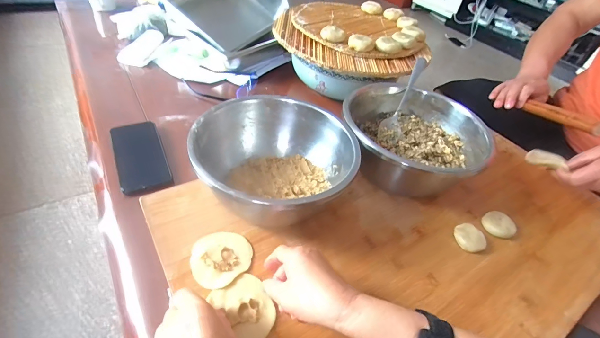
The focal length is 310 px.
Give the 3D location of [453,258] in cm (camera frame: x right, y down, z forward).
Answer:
(22.2, 13.0, 44.4)

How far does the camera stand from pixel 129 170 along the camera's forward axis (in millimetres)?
491

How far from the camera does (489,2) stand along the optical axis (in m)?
2.228

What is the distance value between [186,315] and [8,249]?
873 mm

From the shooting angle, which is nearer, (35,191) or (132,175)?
(132,175)

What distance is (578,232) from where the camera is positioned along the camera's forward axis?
0.514 meters

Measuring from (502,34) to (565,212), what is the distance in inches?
88.02

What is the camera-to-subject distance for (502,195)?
0.546 metres

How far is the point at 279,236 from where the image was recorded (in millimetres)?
425

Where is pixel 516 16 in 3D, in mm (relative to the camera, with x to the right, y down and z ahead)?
(1534, -1079, 2167)

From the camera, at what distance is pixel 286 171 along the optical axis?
0.510 meters

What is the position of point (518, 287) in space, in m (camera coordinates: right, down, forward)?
(0.302, 0.163, 0.422)

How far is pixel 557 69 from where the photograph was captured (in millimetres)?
2040

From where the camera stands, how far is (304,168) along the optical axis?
1.716 feet

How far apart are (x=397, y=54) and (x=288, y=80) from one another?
0.259 m

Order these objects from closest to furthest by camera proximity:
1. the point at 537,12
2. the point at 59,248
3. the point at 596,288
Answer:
the point at 596,288
the point at 59,248
the point at 537,12

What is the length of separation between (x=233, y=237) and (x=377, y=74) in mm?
419

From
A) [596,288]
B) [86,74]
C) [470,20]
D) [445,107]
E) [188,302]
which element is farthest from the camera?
[470,20]

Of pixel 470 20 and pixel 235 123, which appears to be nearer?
pixel 235 123

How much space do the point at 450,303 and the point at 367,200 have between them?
0.604 feet

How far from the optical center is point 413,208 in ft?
1.662

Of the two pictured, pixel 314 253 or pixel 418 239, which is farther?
pixel 418 239

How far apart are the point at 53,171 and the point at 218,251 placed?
957 millimetres
